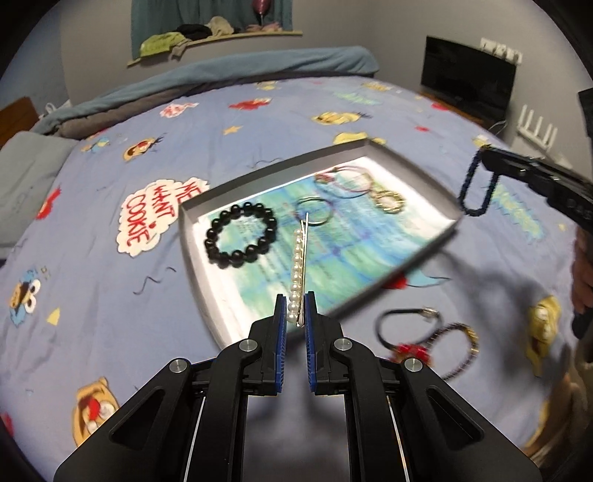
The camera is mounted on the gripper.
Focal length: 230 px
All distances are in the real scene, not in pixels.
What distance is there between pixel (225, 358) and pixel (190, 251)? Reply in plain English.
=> Measured in 3D, the distance from pixel (225, 358) to pixel (190, 251) is 17.2cm.
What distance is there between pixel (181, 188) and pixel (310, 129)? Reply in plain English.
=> Measured in 3D, the distance from pixel (181, 188) to pixel (310, 129) is 27.8cm.
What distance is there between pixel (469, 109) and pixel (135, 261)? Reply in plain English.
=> Measured in 3D, the distance from pixel (469, 109) to pixel (135, 261) is 174.0cm.
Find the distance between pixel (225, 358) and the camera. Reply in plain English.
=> From the viewpoint of this photo, pixel (225, 358) is 6.7cm away.
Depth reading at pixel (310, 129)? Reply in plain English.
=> Measured from the camera, pixel (310, 129) is 42.6cm away.
